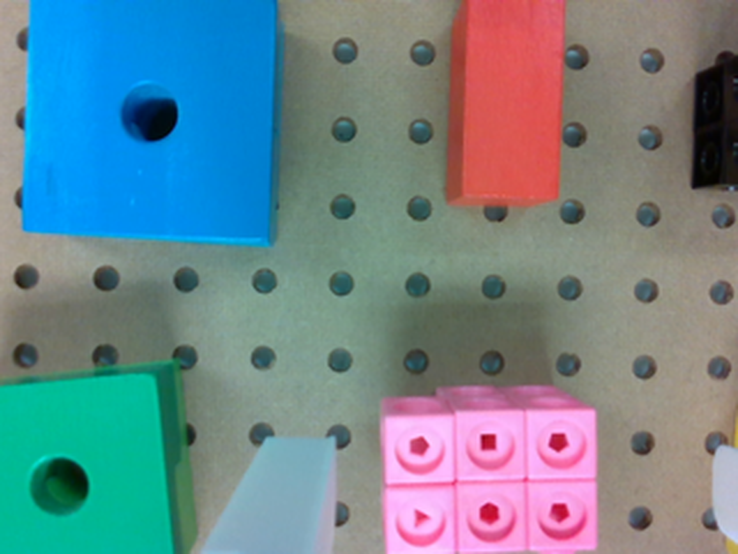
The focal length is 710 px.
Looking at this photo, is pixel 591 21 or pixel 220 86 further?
pixel 591 21

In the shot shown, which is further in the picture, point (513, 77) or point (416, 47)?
point (416, 47)

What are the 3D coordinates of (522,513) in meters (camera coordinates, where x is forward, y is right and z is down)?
(0.197, 0.042, 0.066)

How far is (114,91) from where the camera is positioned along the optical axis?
0.659 feet

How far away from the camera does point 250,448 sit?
233mm

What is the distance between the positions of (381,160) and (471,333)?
6.5cm

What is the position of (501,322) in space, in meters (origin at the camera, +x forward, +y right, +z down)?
(0.235, 0.044, 0.015)

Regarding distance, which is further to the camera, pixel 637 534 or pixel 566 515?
pixel 637 534

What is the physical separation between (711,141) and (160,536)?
8.08 inches

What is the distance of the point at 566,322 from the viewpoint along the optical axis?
23.6 cm

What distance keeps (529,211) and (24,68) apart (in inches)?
6.70

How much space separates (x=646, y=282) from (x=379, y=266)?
0.09 metres

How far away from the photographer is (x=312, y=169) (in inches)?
9.14

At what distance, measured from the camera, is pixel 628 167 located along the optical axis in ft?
0.77

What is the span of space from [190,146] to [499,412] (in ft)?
0.38

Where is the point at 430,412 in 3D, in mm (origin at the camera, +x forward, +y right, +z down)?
(198, 17, 38)

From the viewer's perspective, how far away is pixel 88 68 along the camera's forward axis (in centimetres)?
20.0

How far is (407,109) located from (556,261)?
0.232ft

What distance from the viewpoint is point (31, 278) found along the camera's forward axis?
0.23 m

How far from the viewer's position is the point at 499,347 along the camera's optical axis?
0.23 meters

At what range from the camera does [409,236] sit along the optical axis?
0.766ft
